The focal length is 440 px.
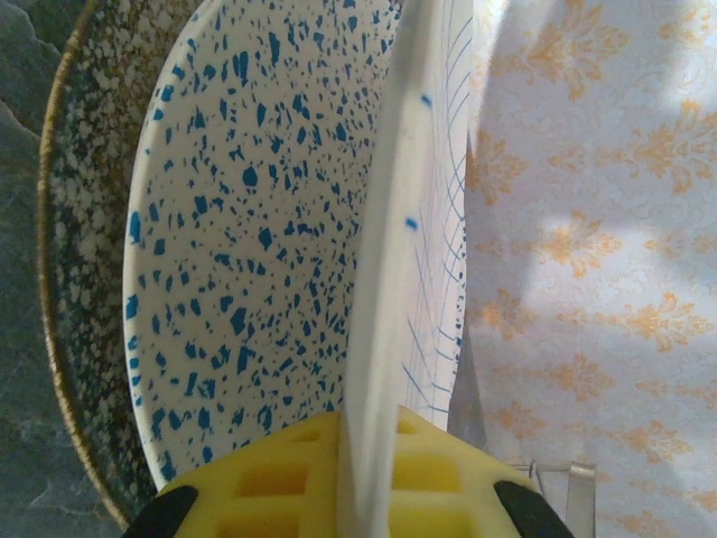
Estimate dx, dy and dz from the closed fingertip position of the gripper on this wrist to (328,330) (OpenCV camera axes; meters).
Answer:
(-0.011, -0.011, 0.079)

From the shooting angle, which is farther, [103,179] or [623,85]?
[623,85]

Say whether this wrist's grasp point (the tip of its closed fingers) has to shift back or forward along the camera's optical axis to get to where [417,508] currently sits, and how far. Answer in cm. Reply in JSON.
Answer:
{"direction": "back", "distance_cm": 3.5}

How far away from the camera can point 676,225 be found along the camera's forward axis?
0.303 m

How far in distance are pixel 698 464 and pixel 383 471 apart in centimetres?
48.5

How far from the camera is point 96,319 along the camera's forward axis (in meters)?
0.101

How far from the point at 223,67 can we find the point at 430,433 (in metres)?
0.104

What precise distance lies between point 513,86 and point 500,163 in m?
0.055

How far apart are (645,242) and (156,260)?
1.106 ft

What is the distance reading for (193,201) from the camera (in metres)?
0.112

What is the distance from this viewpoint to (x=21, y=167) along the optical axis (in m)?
0.103

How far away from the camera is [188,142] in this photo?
109 mm

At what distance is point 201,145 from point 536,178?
10.95 inches

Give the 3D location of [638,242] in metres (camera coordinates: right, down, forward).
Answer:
(0.209, -0.020, 0.320)

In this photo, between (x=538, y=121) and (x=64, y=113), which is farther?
(x=538, y=121)

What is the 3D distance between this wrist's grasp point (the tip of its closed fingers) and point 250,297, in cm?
5.8

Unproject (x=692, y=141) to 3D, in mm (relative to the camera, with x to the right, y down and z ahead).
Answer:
(213, -80, 273)

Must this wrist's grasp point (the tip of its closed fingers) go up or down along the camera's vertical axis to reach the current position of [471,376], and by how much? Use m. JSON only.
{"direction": "down", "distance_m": 0.072}

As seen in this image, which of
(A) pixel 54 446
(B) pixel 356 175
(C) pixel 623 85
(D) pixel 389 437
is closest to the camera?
(D) pixel 389 437

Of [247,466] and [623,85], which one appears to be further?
[623,85]

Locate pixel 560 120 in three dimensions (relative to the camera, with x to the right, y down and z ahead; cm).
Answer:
(14.2, -10.2, 29.8)

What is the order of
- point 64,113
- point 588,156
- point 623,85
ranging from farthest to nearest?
point 588,156 → point 623,85 → point 64,113

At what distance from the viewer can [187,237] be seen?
111 mm

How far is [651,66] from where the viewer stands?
26.2 cm

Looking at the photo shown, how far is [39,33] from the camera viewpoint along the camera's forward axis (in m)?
0.106

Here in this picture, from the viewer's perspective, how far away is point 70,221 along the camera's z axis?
92mm

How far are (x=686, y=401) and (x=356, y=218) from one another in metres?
0.364
